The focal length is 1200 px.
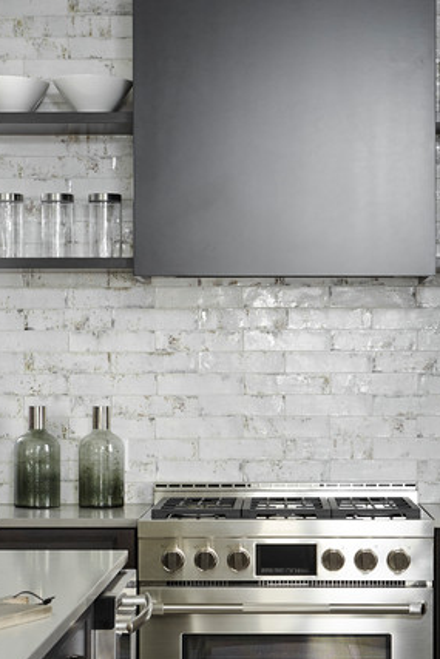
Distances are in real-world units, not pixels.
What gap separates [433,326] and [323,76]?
3.21 ft

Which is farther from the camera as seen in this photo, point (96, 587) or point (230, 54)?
point (230, 54)

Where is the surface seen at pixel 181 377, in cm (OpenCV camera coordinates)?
(-14, 17, 439)

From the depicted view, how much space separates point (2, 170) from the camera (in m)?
4.45

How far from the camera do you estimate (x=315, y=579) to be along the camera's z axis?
374 cm

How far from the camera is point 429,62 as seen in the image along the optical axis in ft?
13.2

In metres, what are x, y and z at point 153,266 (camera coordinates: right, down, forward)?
(-0.22, -0.21, 4.05)

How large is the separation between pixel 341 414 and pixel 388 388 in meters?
0.19

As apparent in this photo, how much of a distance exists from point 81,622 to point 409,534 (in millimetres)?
1571

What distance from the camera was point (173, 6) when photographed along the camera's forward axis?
4.08 meters

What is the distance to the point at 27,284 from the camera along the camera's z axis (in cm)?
445

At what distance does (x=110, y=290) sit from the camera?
14.5ft

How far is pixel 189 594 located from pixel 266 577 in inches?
9.9

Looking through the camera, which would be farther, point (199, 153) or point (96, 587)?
point (199, 153)

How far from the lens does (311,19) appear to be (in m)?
4.06

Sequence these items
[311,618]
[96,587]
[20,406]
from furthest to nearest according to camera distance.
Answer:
[20,406], [311,618], [96,587]

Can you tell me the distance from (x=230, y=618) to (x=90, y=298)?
1.33 m

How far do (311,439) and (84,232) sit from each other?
1.11 meters

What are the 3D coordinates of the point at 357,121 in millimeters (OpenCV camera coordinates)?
(457, -691, 4038)

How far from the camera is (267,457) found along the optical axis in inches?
172

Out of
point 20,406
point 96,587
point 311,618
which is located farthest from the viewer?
point 20,406

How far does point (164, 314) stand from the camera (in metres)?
4.42
